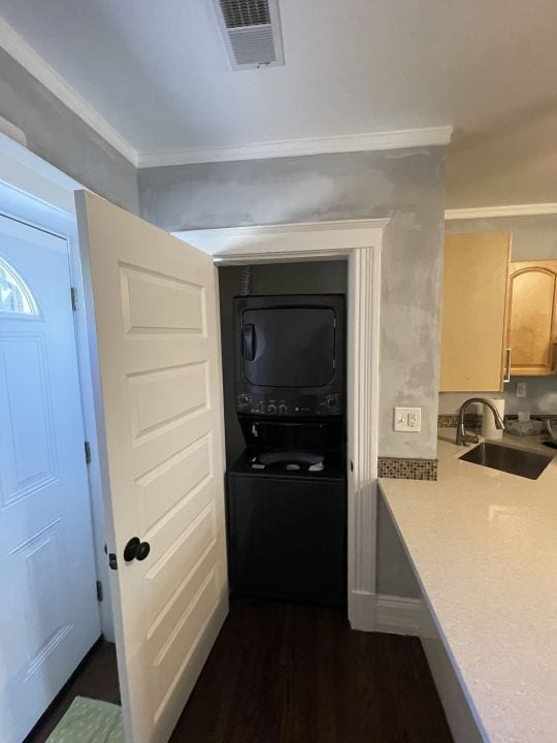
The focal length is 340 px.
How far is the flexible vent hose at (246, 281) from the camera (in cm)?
253.1
